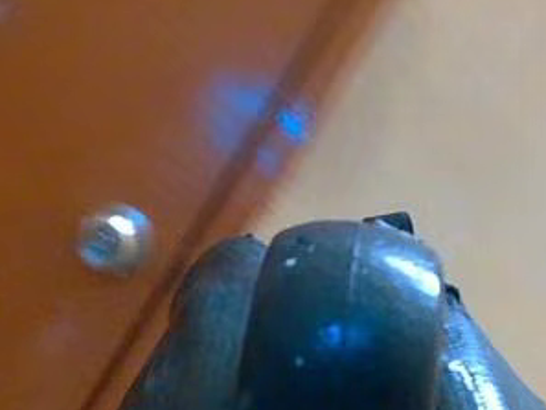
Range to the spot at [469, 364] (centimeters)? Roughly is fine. Roughly 7 centimeters.
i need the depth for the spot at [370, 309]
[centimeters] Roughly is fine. That's 6 centimeters.
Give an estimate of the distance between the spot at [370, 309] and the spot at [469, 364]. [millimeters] Best guess: 15 millimeters.
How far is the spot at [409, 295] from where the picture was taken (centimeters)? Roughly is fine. About 6 centimeters from the camera.
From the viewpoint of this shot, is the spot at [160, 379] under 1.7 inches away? No
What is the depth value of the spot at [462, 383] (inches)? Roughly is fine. 3 inches, roughly.
